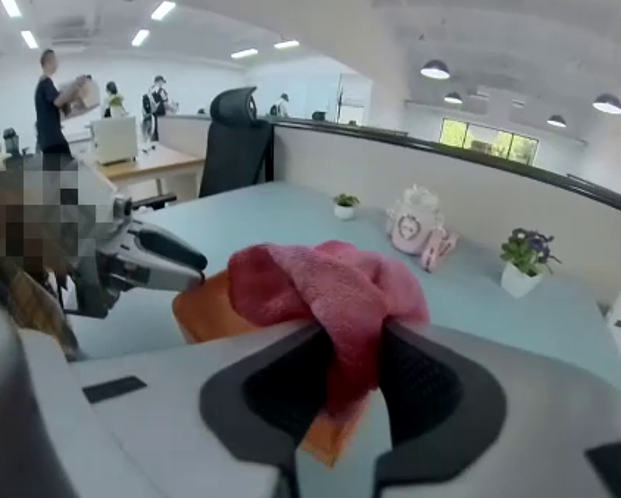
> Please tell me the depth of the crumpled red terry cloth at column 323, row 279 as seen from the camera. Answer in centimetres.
I'd say 10.5 centimetres.
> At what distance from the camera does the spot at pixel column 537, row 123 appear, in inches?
It's 113.3 inches away.
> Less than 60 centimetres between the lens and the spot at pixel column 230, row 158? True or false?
false
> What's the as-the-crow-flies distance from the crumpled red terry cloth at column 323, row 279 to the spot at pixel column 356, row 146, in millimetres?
It comes to 705 millimetres.
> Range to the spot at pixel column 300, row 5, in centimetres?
Depth: 210.4 centimetres.
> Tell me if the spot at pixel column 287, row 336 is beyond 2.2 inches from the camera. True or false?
true
